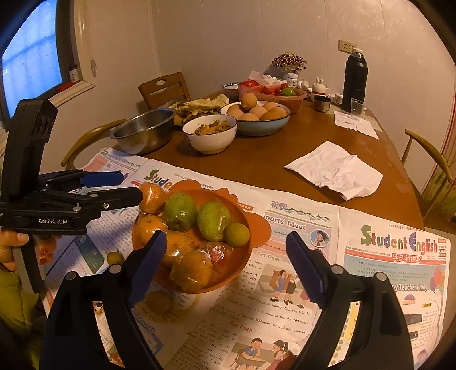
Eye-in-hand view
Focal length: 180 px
To push the steel bowl located at (x=148, y=131) off the nearer of the photo's left and right edges, which side of it do I poke, right or left? -> right
Should a planner that only sees the left half of the picture be able to grasp the steel bowl located at (x=148, y=131)? -> yes
If this photo were cropped to just its left half, would most of the white cloth located at (x=328, y=166) survive the crop? -> no
